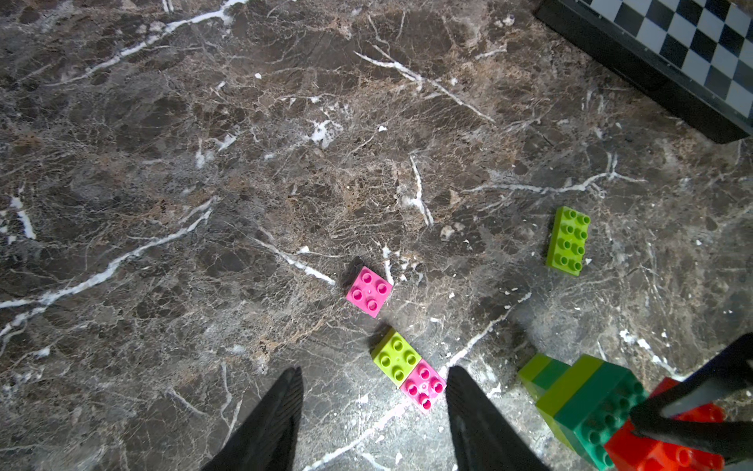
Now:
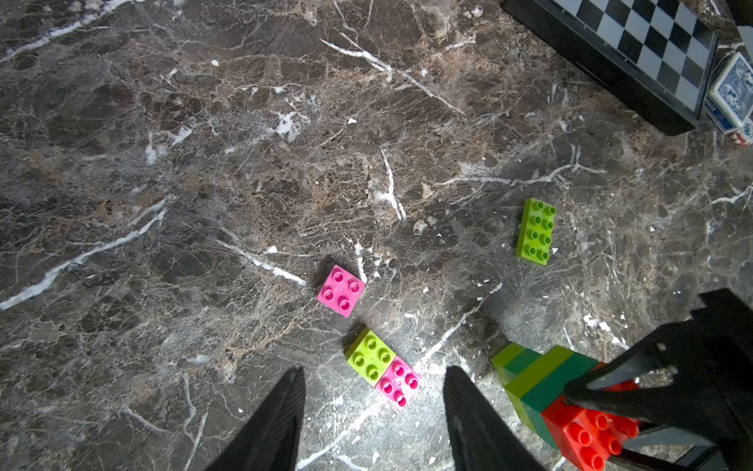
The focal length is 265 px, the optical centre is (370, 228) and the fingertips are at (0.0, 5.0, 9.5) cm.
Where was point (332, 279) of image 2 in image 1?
[361, 280]
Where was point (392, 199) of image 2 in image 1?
[420, 205]
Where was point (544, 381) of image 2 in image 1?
[576, 396]
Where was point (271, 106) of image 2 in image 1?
[307, 115]
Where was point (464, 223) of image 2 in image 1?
[492, 230]
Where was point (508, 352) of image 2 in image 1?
[536, 363]
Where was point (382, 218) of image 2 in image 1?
[410, 223]
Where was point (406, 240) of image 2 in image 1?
[433, 245]
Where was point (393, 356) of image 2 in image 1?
[418, 359]
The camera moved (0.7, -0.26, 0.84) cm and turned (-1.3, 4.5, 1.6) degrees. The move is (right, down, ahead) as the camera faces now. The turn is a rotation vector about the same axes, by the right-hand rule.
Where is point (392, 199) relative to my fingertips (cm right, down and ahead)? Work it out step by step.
In image 1: (420, 205)
Lens distortion: small
Corrected for the turn = (420, 205) rotated by (1.3, -4.5, -1.6) degrees = (398, 198)
Disparity in x = 398 − 392 = 6 px, too small to triangulate
Depth by eye ≈ 26.8 cm
Right of the camera ≈ 2.3 cm
Down from the camera ≈ -2.7 cm
Offset = (right, down, depth) − fingertips = (2.3, -2.7, 26.8) − (0.0, 5.0, 9.5) = (2.3, -7.7, 17.3) cm
Between the fingers? no
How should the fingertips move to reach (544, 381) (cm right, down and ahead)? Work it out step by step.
In image 1: (576, 396)
Lens distortion: small
Corrected for the turn = (576, 396) rotated by (1.3, -4.5, -1.6) degrees = (546, 374)
Disparity in y = 374 − 381 = -7 px, too small to triangulate
Depth by eye ≈ 21.0 cm
Right of the camera ≈ 13.9 cm
Down from the camera ≈ 11.4 cm
Offset = (right, down, depth) − fingertips = (13.9, 11.4, 21.0) − (0.0, 5.0, 9.5) = (13.9, 6.4, 11.5) cm
Between the fingers? no
